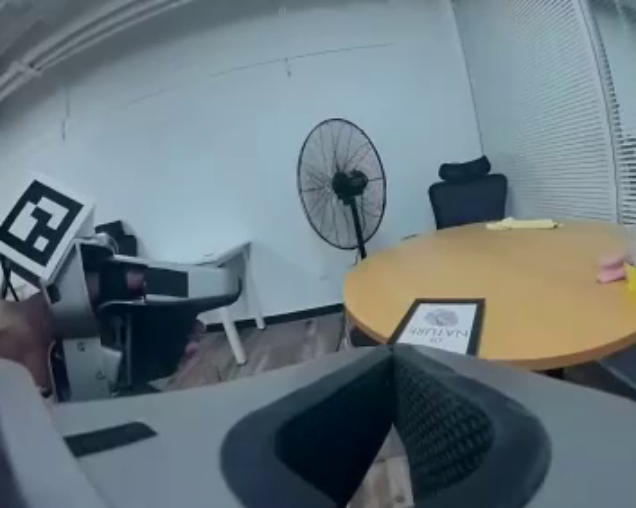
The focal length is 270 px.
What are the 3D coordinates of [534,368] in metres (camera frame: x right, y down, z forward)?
(0.299, 0.185, 0.307)

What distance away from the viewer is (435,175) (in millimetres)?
1861

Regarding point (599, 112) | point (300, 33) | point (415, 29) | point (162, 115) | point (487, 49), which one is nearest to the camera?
point (599, 112)

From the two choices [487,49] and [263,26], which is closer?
[487,49]

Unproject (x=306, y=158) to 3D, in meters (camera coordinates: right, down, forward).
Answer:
(-0.084, -0.555, 1.568)

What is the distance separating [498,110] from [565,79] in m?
0.61

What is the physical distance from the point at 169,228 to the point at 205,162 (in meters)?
0.67

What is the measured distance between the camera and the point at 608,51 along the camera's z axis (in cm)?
43.6

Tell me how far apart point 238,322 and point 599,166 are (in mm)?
2725

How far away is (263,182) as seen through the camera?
7.128 ft

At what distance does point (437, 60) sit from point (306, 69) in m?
1.08

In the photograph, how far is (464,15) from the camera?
51.10 inches

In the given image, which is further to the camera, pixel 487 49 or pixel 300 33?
pixel 300 33

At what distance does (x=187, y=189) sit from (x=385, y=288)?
2135mm

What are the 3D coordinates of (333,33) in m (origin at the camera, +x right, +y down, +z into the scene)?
(0.020, -1.783, 1.810)

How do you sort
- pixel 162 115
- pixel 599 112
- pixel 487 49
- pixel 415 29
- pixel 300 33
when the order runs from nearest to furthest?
pixel 599 112 < pixel 487 49 < pixel 415 29 < pixel 300 33 < pixel 162 115

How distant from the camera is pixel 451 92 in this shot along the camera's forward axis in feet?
5.54

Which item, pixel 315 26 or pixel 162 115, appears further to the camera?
pixel 162 115

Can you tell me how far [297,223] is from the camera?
2197mm

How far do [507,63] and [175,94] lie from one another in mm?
2615

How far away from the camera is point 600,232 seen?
1.896 feet

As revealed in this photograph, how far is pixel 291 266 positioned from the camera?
2.29 meters

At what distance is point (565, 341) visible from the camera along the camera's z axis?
30.0 centimetres
